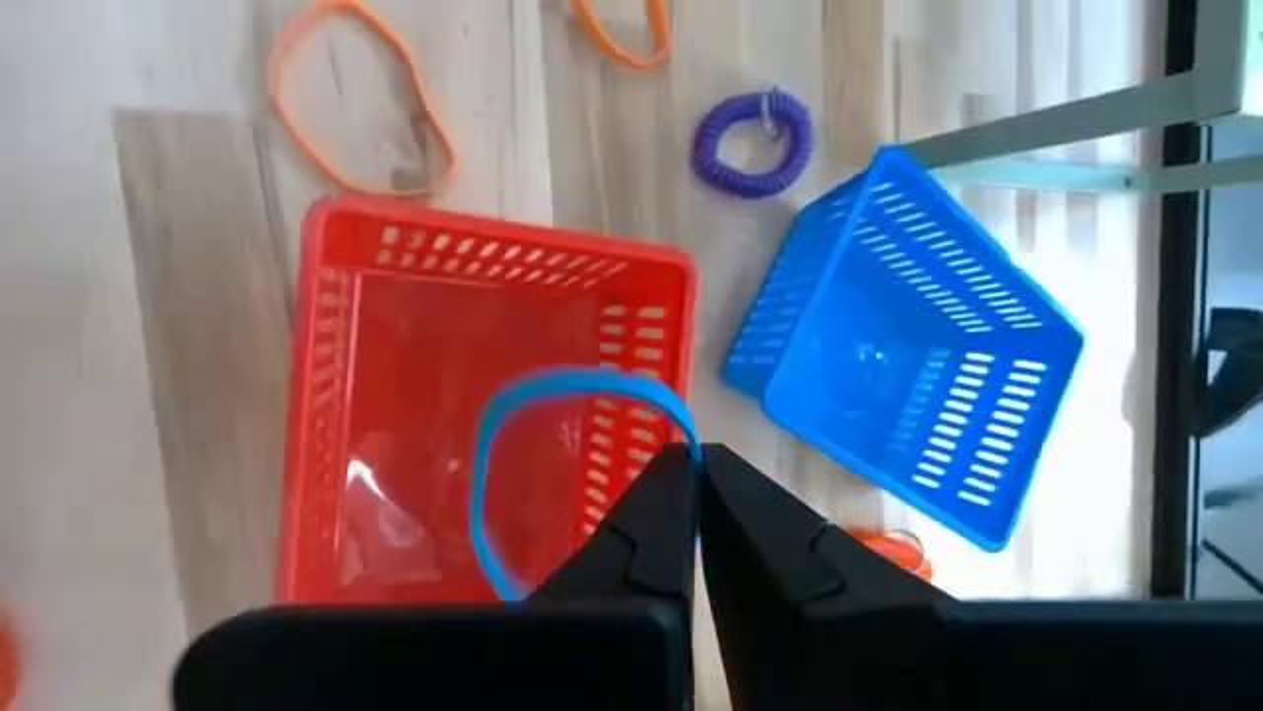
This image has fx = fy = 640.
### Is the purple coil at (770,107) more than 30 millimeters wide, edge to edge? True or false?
true

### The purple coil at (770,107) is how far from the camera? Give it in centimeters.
28.0

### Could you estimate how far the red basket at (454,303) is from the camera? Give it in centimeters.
22.9

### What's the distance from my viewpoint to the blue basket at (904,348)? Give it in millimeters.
327

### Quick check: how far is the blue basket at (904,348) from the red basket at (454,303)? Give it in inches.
8.8

